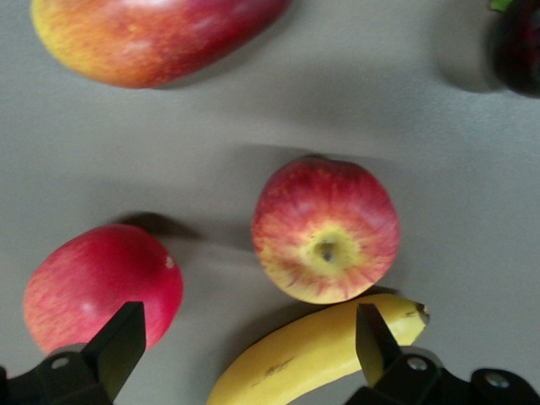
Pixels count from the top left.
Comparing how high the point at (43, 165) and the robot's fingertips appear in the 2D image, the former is higher.
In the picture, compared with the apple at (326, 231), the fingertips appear lower.
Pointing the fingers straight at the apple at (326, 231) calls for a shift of 3.4cm to the right and 4.2cm up.
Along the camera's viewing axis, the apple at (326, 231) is 16.3cm out.
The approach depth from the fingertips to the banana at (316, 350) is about 5.3cm.
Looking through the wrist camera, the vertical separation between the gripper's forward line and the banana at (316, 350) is 4.4cm down.
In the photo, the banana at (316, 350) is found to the right of the gripper.
